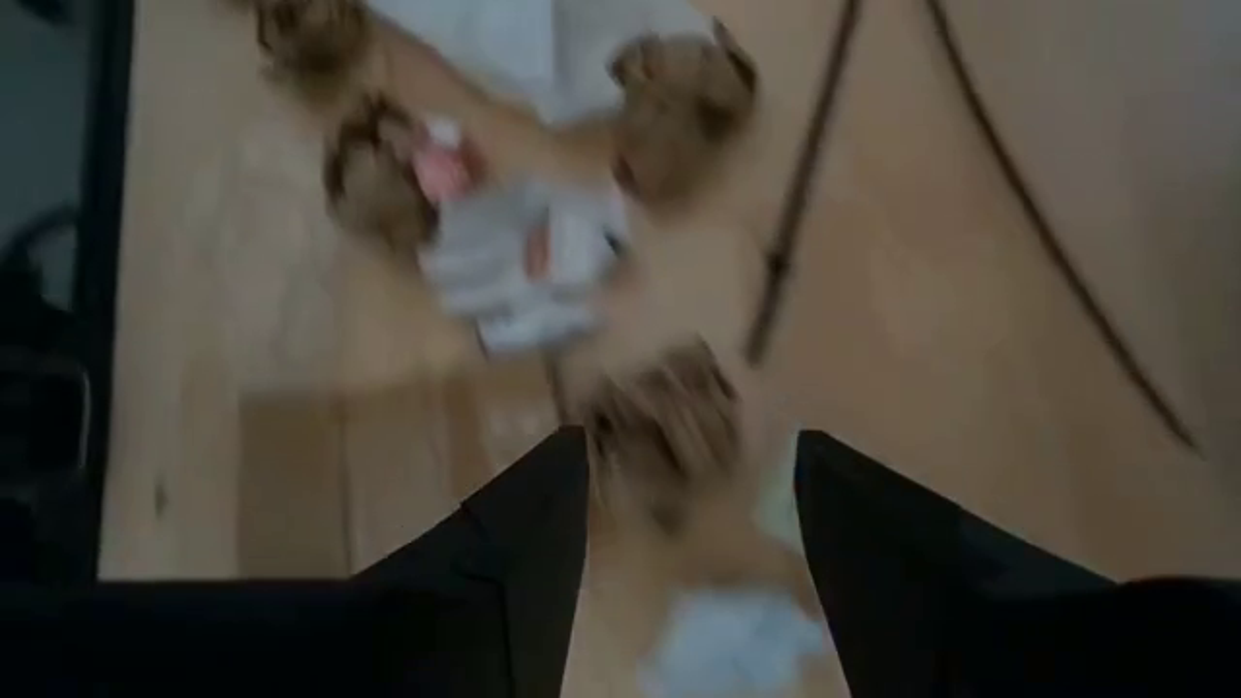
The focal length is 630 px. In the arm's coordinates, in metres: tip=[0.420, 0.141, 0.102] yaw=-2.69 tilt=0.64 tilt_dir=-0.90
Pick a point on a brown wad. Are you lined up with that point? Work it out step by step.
Brown wad: at (660, 415)
Where the gripper would land if lowered vertically: (708, 487)
Error right in the picture ≈ -0.014 m
Error up in the picture ≈ 0.021 m
Picture right, in the arm's axes = (cos(yaw), sin(yaw)) = (cos(-2.69), sin(-2.69)) = (-0.900, -0.436)
Picture up, in the arm's axes = (-sin(yaw), cos(yaw)) = (0.436, -0.900)
Move = error right * picture right + error up * picture up = -0.014 * (-0.900, -0.436) + 0.021 * (0.436, -0.900) = (0.022, -0.013) m
Goal = tip + move = (0.420, 0.141) + (0.022, -0.013) = (0.442, 0.128) m
Length of the move = sqrt(0.022^2 + (-0.013)^2) = 0.026 m
Lined up (within 0.02 m)? 0.026 >= 0.02, so no
